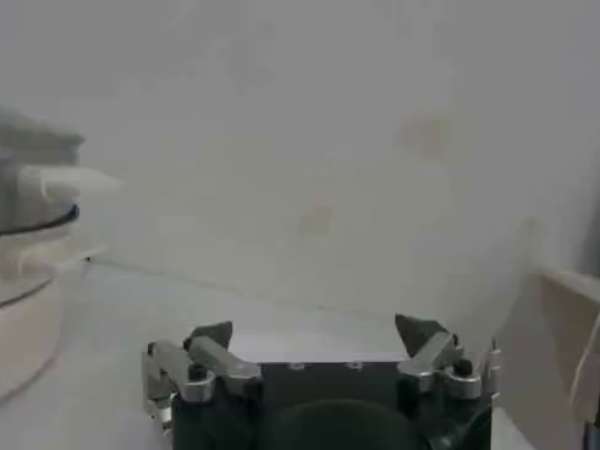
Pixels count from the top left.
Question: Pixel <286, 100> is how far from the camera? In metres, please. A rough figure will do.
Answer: 0.63

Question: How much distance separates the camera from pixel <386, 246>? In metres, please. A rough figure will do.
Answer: 0.67

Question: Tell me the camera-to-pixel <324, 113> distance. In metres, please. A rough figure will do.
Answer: 0.63

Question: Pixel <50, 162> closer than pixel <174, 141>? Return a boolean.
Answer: true

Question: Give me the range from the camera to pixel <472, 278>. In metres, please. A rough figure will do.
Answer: 0.68

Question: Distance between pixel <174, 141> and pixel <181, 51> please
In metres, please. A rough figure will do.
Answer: 0.14

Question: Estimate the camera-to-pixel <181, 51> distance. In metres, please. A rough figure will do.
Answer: 0.62

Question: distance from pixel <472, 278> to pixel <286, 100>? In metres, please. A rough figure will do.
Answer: 0.43

